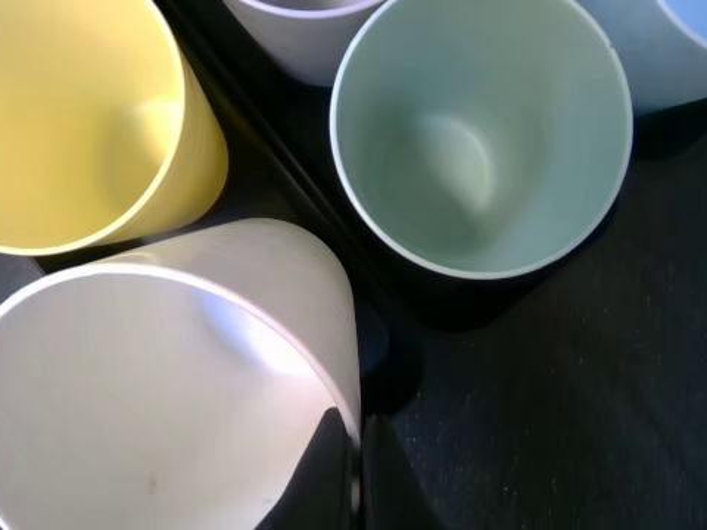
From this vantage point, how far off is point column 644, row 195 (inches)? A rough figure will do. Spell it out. eight inches
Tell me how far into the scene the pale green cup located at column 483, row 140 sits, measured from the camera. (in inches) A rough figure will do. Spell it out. eight inches
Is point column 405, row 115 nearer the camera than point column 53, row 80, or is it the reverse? point column 53, row 80
